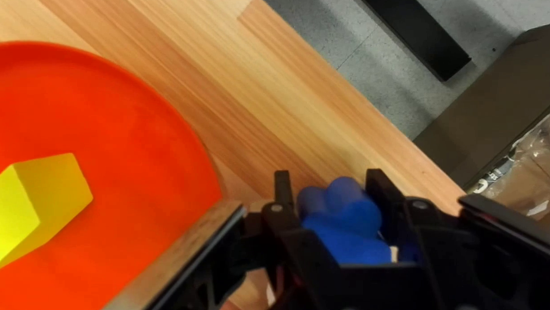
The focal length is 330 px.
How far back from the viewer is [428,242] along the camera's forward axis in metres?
0.094

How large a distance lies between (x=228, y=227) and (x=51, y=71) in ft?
0.454

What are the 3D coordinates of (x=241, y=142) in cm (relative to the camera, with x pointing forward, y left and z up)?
(17.9, 1.8, 0.7)

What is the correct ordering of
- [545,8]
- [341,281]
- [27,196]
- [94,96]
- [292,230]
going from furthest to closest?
[545,8]
[94,96]
[27,196]
[292,230]
[341,281]

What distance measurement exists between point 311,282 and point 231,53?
128 mm

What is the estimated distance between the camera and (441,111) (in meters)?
0.756

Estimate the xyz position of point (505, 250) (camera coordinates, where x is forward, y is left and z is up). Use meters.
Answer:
(0.099, -0.070, -0.029)

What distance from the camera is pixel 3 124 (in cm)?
18.0

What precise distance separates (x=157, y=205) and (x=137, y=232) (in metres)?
0.021

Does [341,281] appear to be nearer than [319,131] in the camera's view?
Yes

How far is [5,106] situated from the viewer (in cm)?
17.8

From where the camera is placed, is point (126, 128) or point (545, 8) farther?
point (545, 8)

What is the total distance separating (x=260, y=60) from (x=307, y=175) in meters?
0.067

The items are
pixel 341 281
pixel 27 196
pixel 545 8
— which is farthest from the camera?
pixel 545 8

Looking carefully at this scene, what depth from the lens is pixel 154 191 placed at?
0.186 m

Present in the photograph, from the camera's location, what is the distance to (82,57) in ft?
0.537

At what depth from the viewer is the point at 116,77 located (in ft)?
0.557

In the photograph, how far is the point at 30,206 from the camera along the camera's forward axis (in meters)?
0.143

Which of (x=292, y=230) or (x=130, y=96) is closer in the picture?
(x=292, y=230)

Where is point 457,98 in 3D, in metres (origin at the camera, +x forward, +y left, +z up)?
(0.736, -0.411, 0.126)

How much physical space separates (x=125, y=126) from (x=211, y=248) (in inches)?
4.40

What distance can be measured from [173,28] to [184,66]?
1.9 centimetres

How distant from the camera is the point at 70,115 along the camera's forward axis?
17.9 centimetres
